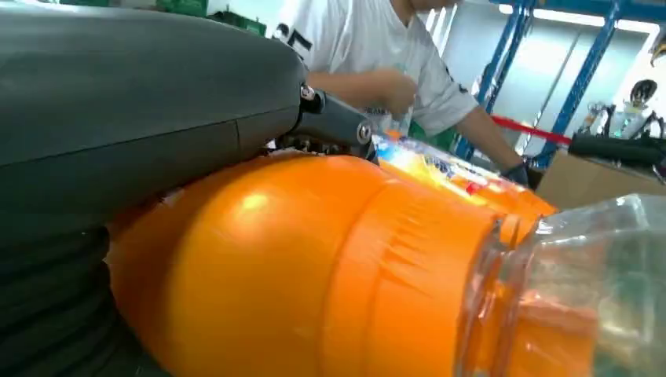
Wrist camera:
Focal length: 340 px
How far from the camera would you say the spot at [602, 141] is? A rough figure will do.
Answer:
It's about 57cm away.
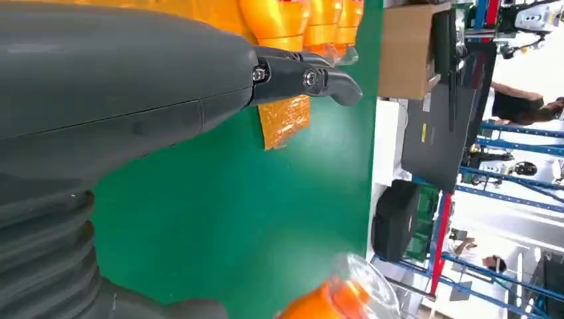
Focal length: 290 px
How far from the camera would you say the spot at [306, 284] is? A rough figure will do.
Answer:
It's about 62cm away.
